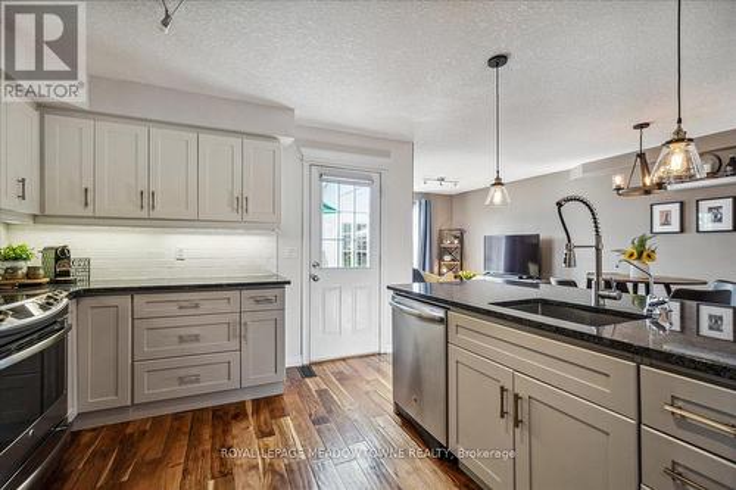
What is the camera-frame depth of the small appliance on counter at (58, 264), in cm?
234.8
